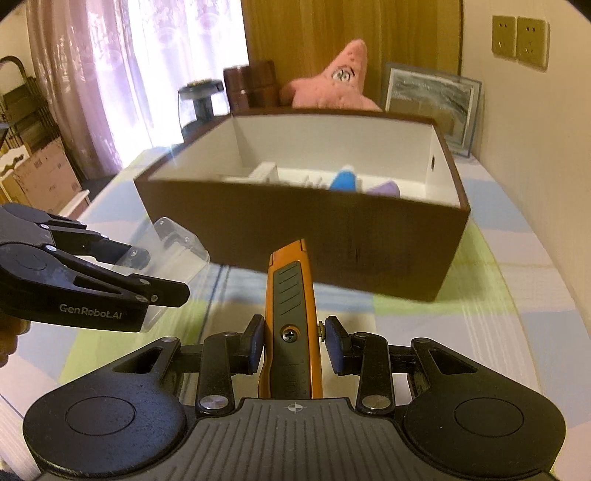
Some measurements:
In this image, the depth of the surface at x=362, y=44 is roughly 427 millimetres.
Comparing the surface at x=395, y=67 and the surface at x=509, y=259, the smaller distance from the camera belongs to the surface at x=509, y=259.
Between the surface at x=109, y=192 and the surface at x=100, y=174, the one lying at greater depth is the surface at x=100, y=174.
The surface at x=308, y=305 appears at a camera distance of 140 millimetres.
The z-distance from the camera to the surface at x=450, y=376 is 62 millimetres.
